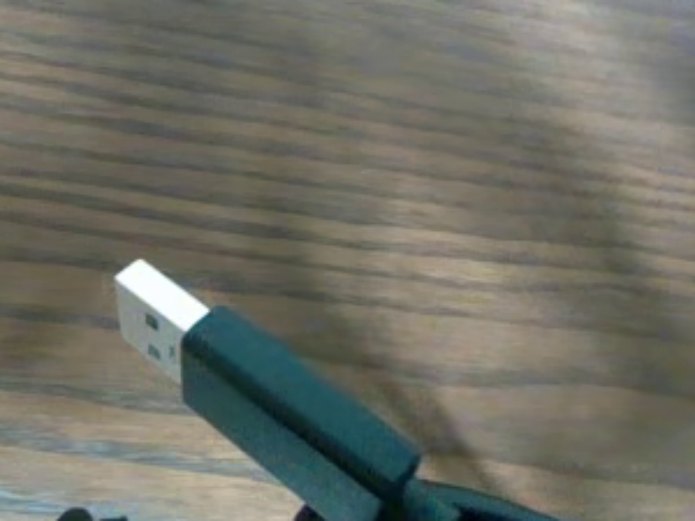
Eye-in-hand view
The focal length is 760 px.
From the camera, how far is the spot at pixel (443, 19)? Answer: 0.208 m
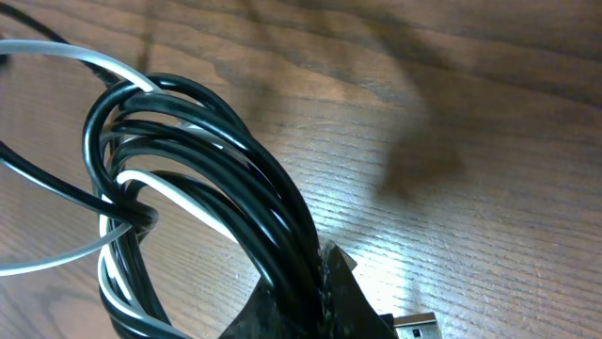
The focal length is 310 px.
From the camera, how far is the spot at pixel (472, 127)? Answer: 0.128 m
